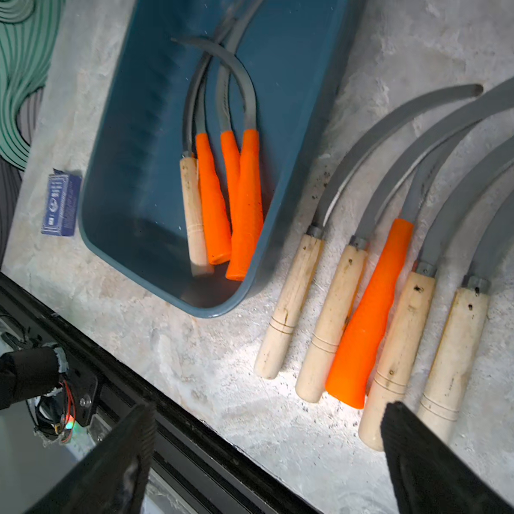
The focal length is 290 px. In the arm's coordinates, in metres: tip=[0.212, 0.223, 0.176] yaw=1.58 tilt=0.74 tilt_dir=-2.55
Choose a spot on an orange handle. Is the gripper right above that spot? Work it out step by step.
Orange handle: at (369, 321)
Going straight down, the gripper lands at: (350, 348)
Gap right in the image ≈ 0.014 m
Gap up in the image ≈ 0.020 m
Image right, in the arm's axes = (cos(yaw), sin(yaw)) = (cos(1.58), sin(1.58)) = (-0.009, 1.000)
Image up, in the arm's axes = (-sin(yaw), cos(yaw)) = (-1.000, -0.009)
Move = gap right × image right + gap up × image up = 0.014 × (-0.009, 1.000) + 0.020 × (-1.000, -0.009) = (-0.020, 0.014) m
Goal = tip + move = (0.212, 0.223) + (-0.020, 0.014) = (0.192, 0.237) m
Distance to move = √((-0.020)² + 0.014²) = 0.024 m
Lined up (within 0.02 m)? 0.024 ≥ 0.02, so no
